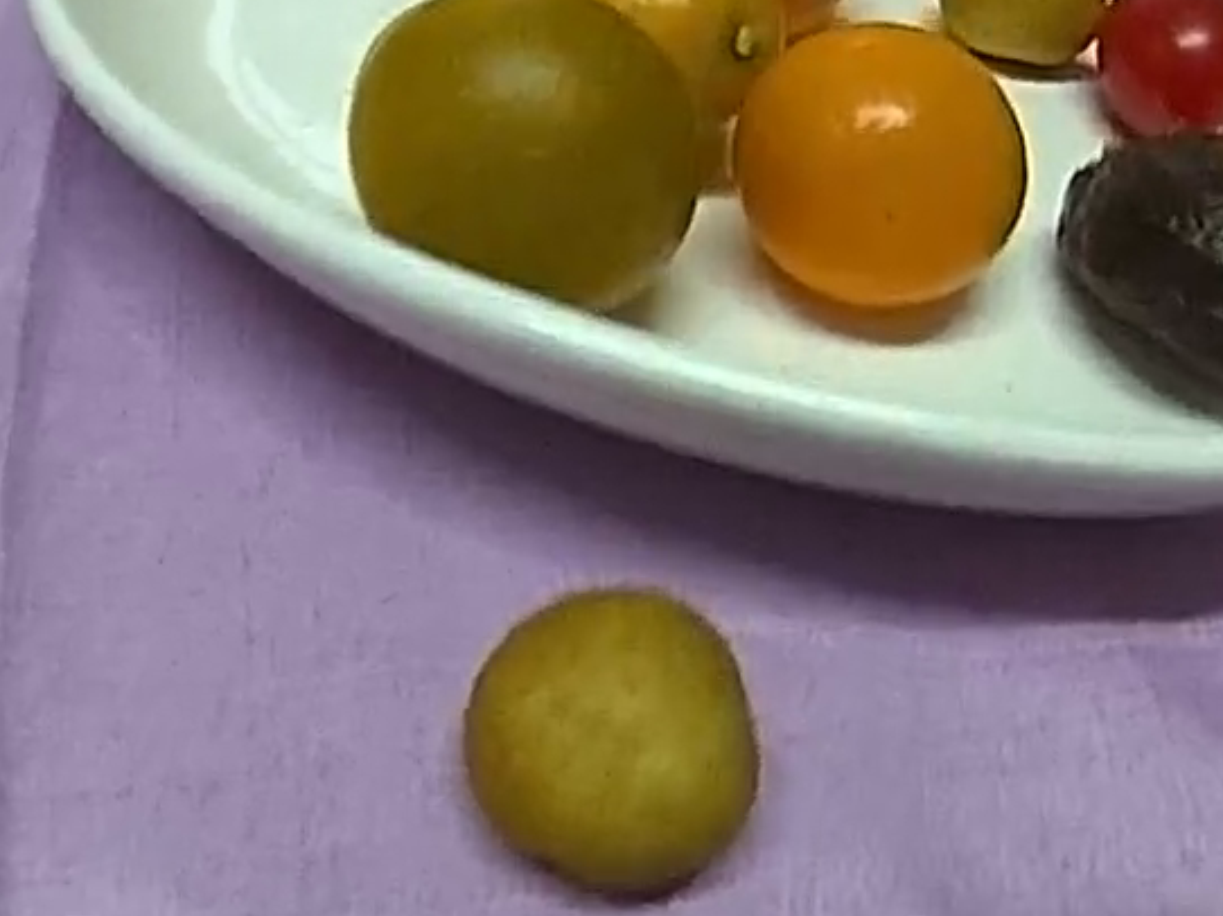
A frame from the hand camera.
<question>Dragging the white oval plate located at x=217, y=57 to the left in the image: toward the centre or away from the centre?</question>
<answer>away from the centre</answer>
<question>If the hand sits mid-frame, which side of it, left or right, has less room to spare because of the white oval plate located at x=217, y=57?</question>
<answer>left</answer>
